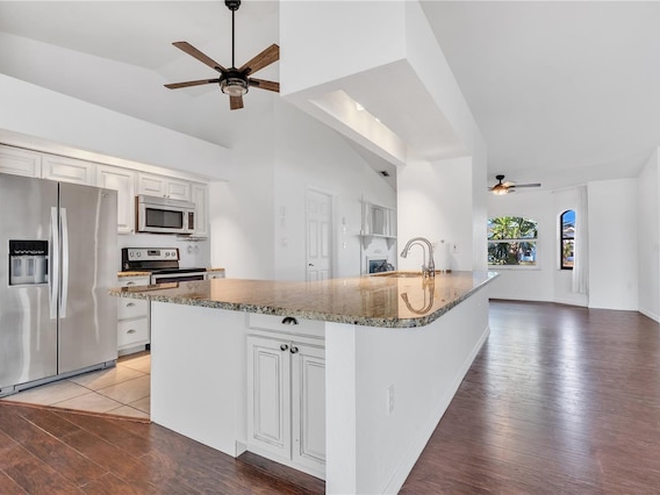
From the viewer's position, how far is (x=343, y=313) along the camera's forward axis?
49.5 inches

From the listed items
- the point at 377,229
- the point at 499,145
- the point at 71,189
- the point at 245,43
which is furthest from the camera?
the point at 377,229

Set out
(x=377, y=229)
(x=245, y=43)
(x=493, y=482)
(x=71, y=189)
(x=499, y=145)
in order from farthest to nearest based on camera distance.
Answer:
1. (x=377, y=229)
2. (x=499, y=145)
3. (x=245, y=43)
4. (x=71, y=189)
5. (x=493, y=482)

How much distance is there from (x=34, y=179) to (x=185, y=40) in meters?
1.96

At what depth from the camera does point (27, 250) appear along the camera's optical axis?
107 inches

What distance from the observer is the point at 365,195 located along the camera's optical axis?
7050mm

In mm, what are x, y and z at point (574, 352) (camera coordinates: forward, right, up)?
(3839, 2504, -1079)

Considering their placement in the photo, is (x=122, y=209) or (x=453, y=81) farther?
(x=122, y=209)

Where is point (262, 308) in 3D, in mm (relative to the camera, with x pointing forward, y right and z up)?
(1403, -260, -233)

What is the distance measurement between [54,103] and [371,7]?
2738mm

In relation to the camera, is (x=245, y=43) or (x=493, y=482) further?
(x=245, y=43)

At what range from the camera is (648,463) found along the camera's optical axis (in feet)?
6.07

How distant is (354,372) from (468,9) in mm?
2668

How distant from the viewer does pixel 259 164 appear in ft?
15.8

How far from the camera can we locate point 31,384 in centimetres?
278

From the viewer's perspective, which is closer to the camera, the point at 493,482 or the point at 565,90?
the point at 493,482

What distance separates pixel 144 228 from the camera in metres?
4.01

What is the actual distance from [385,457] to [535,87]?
3777 millimetres

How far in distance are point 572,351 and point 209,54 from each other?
492 centimetres

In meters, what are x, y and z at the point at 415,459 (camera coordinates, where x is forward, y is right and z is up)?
(1.84, 0.42, -1.05)

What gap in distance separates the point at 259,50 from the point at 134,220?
2.26 metres

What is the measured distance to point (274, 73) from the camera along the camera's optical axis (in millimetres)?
4289

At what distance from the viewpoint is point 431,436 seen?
2.10m
